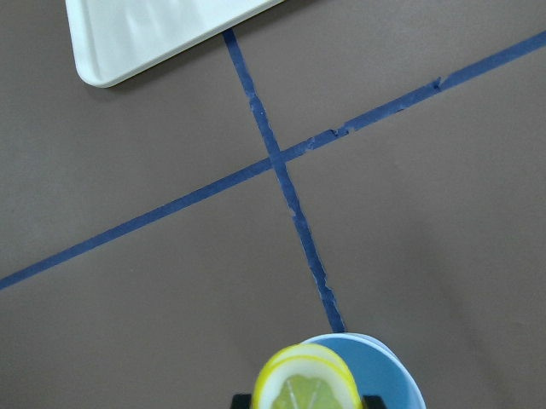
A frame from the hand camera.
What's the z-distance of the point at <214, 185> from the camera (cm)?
That's 32.5cm.
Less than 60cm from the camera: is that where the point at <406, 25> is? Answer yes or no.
yes
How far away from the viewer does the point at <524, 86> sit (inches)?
Estimated at 10.6in.
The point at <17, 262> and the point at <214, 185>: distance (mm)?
About 212mm, straight-line.
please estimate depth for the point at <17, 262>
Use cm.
Close to 37.3cm.
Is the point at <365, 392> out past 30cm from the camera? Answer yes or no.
no
